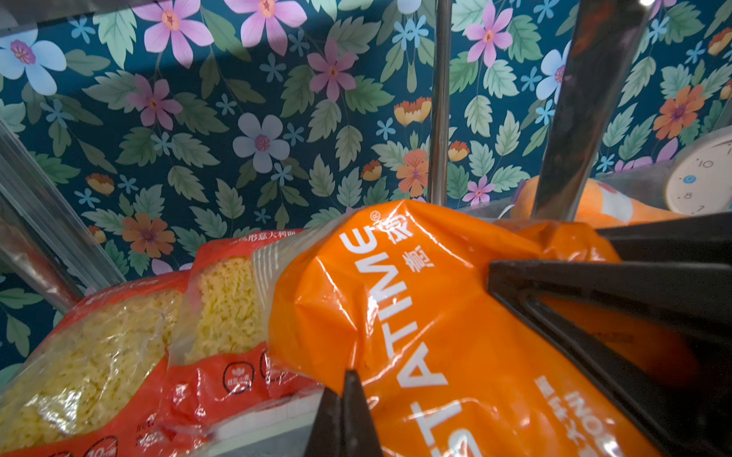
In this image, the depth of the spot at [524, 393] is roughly 9.0 cm.
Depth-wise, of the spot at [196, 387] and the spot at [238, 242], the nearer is the spot at [196, 387].
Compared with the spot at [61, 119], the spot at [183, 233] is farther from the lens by 11.8 cm.
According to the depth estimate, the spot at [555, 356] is 9.7 cm from the camera.
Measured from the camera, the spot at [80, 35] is 31.6 cm away.
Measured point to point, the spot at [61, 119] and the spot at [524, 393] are 58.6 cm apart.
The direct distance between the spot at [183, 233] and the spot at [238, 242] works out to 26.3 cm.
